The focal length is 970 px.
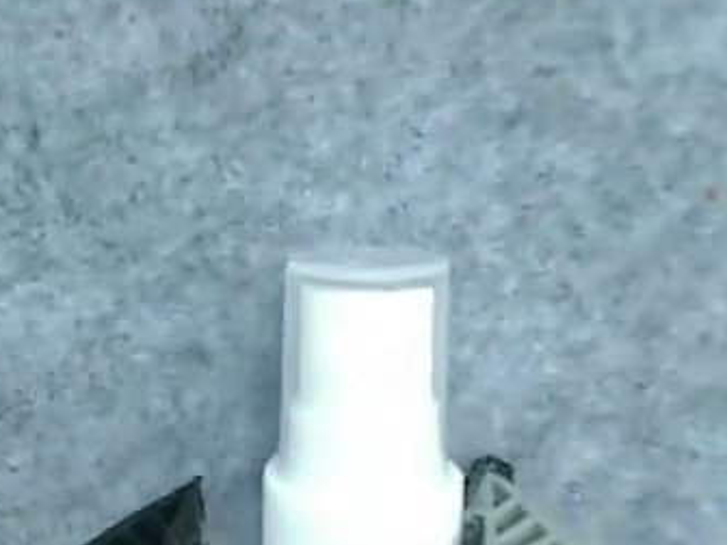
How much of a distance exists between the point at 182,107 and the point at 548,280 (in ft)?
0.176

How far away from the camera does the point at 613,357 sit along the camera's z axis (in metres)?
0.139

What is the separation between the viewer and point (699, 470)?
143 mm

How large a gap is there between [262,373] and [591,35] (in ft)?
0.197

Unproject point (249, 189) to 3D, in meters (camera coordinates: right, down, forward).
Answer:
(-0.015, -0.011, 0.129)

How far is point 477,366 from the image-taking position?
0.456ft

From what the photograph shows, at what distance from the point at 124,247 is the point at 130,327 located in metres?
0.011

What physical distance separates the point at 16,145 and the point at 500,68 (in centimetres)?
6.3

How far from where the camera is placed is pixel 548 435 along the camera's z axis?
0.141 meters

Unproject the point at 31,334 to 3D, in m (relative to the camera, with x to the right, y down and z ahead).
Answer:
(-0.046, 0.008, 0.130)

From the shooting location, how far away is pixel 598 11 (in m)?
0.129

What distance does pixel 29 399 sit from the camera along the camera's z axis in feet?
0.434

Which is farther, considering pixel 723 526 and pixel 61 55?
pixel 723 526

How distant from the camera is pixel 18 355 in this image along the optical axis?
131 millimetres

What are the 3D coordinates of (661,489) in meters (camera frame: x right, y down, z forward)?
(0.042, 0.031, 0.143)

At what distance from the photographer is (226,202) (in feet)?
0.424

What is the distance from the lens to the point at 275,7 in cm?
12.5

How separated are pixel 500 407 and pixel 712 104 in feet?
0.155

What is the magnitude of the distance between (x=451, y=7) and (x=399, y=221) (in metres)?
0.027
